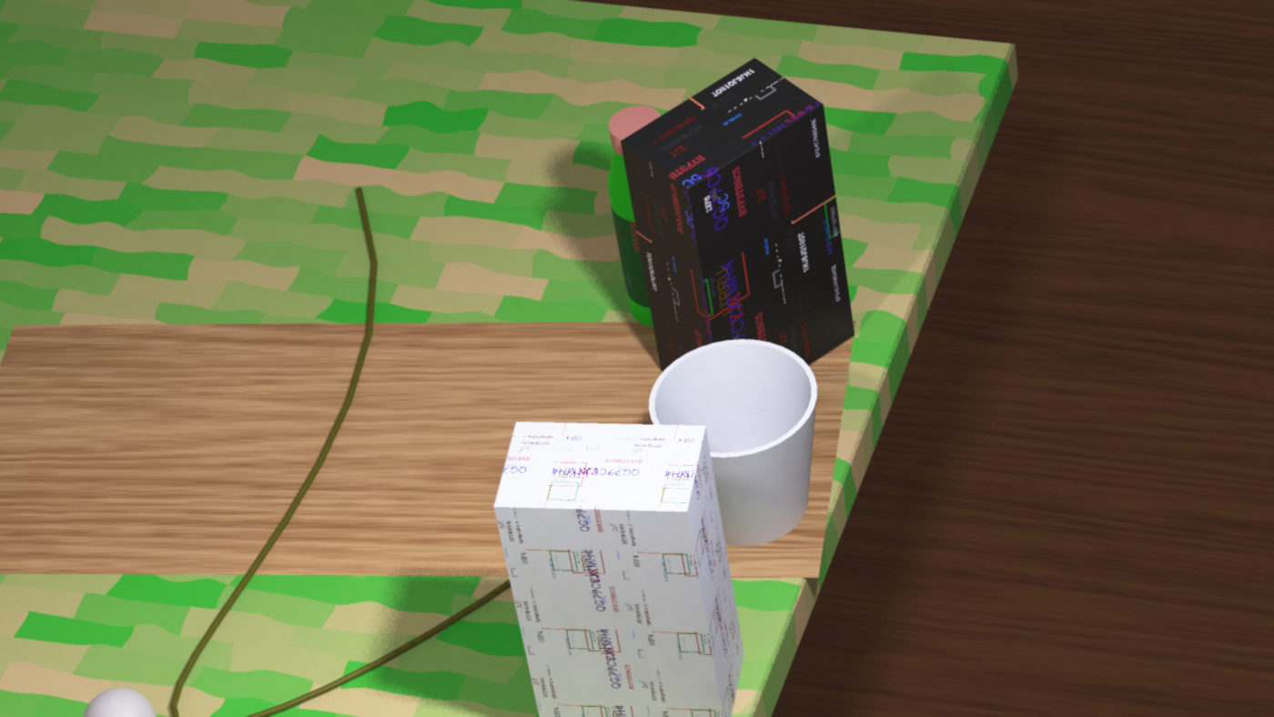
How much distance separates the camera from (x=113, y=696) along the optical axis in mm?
2391

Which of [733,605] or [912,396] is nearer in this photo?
[733,605]

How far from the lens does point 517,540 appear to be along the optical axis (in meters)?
2.28

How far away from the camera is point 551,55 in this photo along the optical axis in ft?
9.18

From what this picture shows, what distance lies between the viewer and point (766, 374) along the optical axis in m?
2.47

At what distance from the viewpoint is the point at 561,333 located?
2.61 meters

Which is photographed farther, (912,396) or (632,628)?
(912,396)

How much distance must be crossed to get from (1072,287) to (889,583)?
33.7 centimetres

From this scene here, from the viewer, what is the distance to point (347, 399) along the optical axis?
258.8 centimetres

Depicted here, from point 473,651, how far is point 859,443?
251 millimetres

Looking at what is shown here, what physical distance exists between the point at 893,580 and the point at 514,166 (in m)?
0.69

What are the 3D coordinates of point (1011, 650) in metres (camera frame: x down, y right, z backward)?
(0.208, 0.267, -3.236)

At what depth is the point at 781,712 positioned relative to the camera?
3221 mm

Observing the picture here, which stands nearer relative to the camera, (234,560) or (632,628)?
(632,628)

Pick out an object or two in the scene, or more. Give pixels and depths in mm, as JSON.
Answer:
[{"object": "cup", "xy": [747, 430], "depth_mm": 2495}]

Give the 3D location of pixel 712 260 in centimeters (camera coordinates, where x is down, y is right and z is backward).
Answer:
(-5.3, 4.1, -246.4)

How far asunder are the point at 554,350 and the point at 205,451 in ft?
0.68

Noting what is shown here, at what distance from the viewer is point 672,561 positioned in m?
2.28
